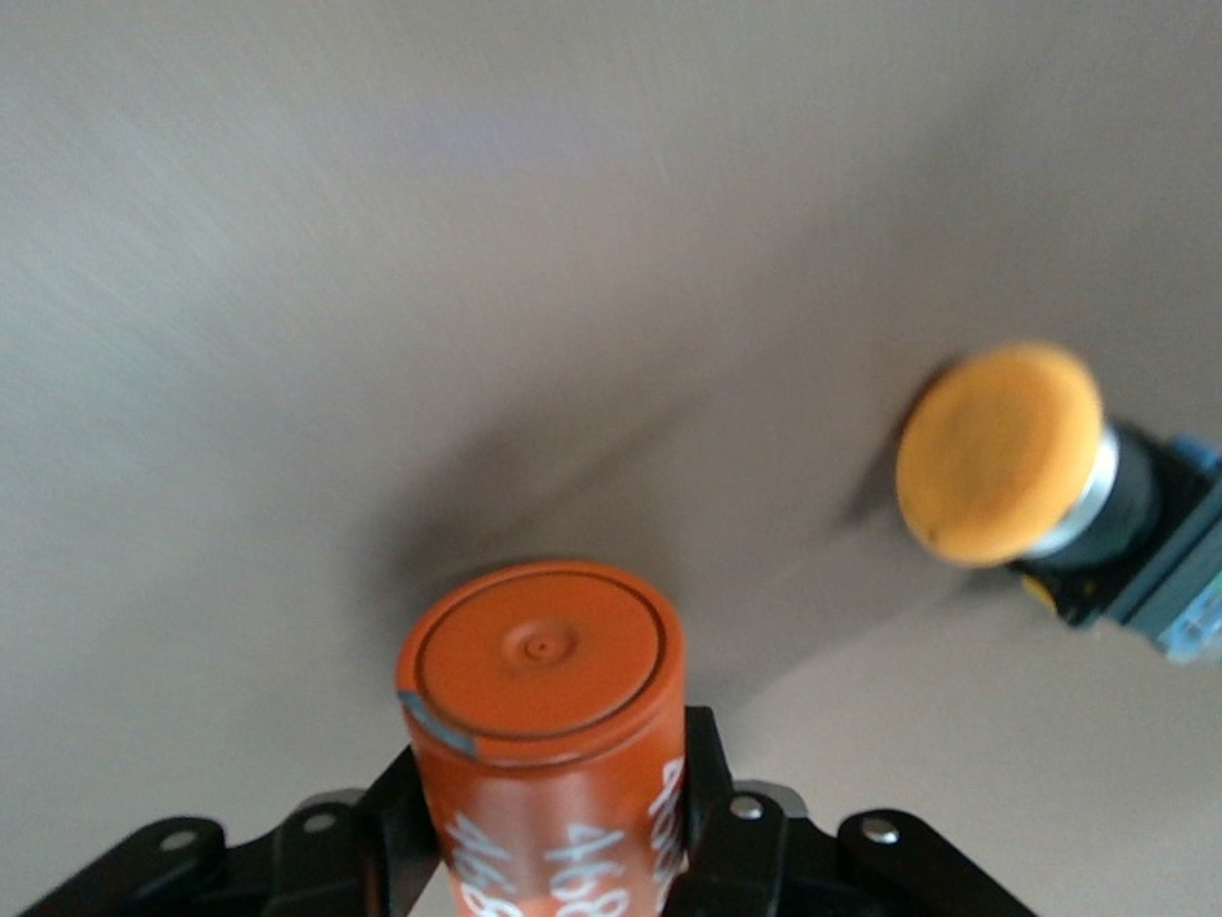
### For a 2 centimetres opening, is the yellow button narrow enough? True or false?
false

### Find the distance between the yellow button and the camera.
12.9 centimetres

